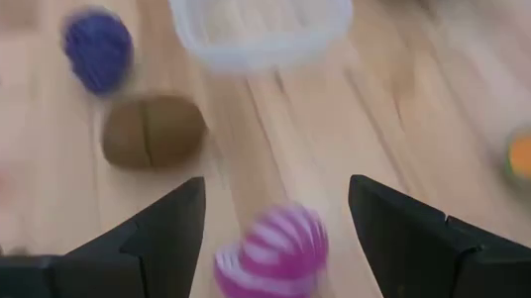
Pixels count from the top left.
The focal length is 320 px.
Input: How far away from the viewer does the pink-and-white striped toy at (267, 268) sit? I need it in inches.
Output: 6.3in.
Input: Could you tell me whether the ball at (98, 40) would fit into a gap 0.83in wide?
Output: No.
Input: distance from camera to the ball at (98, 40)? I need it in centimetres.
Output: 22.9cm.
